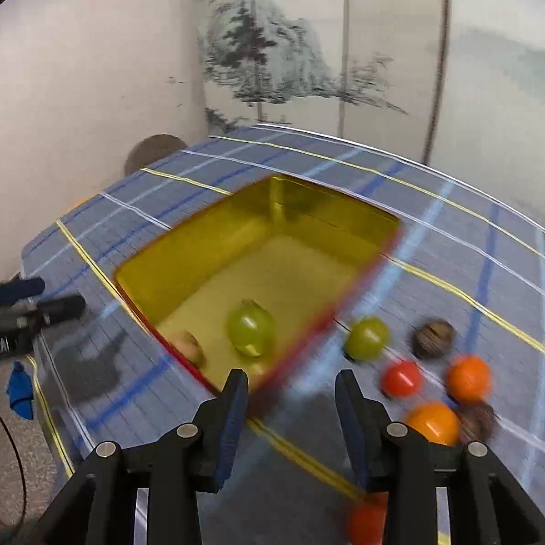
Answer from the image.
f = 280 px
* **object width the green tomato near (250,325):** 1.6 inches
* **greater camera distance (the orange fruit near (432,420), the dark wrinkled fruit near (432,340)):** The dark wrinkled fruit
